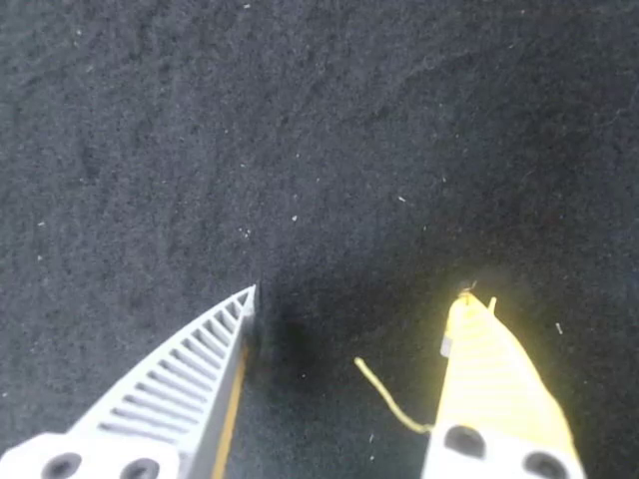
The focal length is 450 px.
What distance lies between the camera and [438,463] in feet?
0.235

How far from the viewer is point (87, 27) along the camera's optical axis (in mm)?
147

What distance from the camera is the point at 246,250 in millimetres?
139

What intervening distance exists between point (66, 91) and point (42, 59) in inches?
0.55

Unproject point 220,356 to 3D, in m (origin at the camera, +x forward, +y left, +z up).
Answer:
(0.108, 0.021, -0.029)

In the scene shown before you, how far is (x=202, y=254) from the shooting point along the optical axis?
0.140 m

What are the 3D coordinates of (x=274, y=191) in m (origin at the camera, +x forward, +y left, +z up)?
(0.140, 0.011, 0.013)

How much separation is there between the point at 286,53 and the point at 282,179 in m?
0.040

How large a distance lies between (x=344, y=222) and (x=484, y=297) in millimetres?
47

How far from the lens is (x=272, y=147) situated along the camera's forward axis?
14.1cm

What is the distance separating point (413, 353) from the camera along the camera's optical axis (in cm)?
13.4

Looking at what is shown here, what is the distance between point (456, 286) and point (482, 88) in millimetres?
61

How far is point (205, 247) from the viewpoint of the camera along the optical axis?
140mm

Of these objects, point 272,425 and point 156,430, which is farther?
point 272,425

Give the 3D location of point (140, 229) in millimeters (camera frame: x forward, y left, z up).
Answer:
(141, 52, 1)

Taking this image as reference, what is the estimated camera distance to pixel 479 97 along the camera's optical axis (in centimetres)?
13.9

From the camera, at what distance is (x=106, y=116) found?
145 millimetres

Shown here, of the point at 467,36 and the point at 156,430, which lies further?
the point at 467,36

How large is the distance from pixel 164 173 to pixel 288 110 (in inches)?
1.71

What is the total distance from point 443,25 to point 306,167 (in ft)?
0.201
